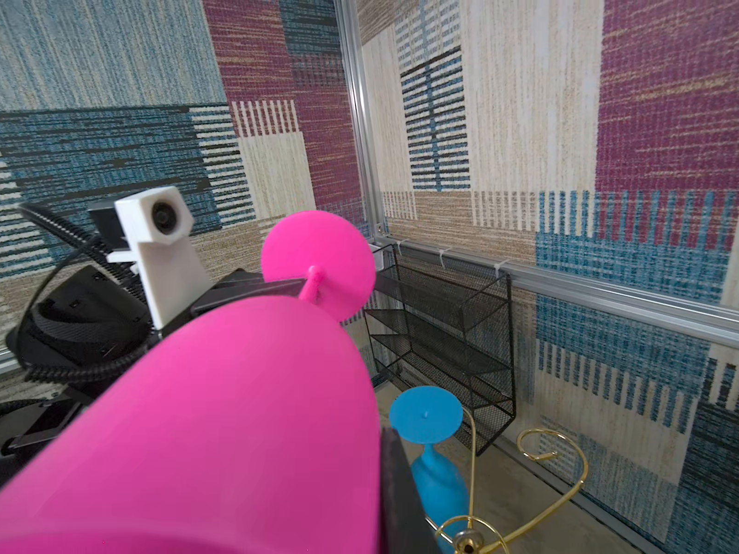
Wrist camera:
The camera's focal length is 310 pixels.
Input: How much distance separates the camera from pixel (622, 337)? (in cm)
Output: 45 cm
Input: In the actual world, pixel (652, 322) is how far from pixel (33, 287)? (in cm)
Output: 89 cm
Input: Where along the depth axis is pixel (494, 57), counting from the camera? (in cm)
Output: 45 cm
